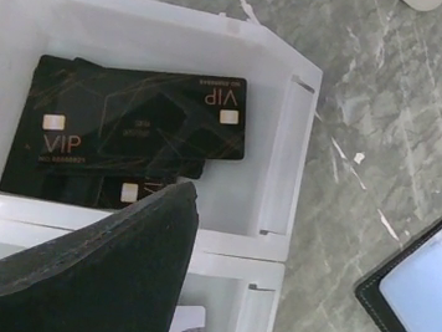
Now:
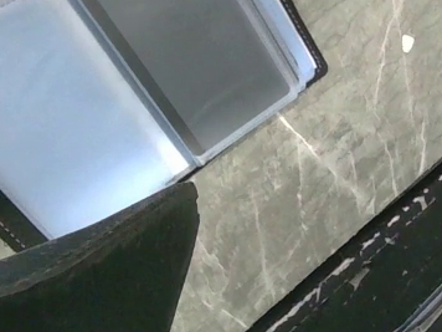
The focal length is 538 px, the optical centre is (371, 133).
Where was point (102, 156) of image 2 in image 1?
out of view
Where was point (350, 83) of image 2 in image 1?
out of view
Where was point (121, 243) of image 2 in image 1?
on the gripper
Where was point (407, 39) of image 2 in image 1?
out of view
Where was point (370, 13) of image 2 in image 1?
out of view
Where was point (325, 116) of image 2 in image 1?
out of view
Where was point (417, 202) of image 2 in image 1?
out of view
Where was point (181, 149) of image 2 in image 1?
out of view
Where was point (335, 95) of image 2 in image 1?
out of view
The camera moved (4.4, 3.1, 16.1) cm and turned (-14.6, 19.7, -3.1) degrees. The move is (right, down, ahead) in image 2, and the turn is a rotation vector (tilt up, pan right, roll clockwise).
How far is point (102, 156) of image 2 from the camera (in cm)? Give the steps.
Match in image 1: out of view, so can't triangulate
Estimated depth ≈ 21.7 cm
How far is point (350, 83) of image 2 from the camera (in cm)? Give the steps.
Match in image 1: out of view, so can't triangulate
Estimated depth ≈ 29.2 cm
